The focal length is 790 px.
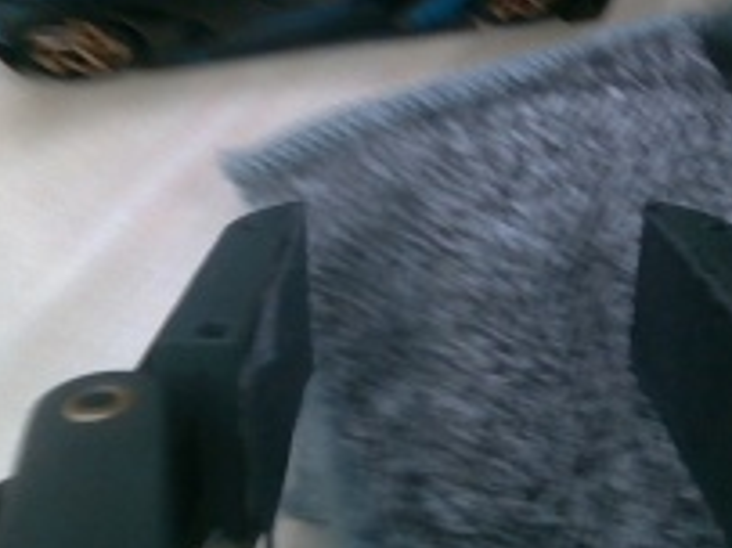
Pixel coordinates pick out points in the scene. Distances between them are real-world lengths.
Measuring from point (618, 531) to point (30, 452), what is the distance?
0.318 ft

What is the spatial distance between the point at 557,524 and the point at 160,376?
81mm

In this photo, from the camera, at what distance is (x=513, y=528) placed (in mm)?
127

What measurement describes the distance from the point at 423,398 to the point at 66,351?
0.214 ft

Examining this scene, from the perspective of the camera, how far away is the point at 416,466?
0.129m

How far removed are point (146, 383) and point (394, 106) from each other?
0.338ft

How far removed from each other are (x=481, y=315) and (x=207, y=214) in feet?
0.187

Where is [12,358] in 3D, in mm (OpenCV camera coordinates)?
(-63, 15, 144)

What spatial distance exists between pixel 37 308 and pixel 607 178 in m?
0.114

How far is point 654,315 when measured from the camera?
93 millimetres

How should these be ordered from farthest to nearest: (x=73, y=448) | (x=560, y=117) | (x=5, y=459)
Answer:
(x=560, y=117)
(x=5, y=459)
(x=73, y=448)

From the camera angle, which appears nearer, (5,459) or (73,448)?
(73,448)

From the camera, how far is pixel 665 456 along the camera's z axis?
0.436ft

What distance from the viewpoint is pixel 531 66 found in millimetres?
165

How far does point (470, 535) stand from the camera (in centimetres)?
12.5

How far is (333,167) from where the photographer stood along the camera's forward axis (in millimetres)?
153

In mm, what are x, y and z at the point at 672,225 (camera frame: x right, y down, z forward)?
(36, -6, 91)

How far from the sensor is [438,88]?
6.36 inches

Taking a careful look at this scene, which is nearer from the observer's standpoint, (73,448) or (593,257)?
(73,448)

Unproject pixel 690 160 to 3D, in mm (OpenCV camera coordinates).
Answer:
(70, -24, 163)

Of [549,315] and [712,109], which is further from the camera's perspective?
[712,109]

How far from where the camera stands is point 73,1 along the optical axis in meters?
0.139

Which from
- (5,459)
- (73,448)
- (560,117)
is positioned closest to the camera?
(73,448)
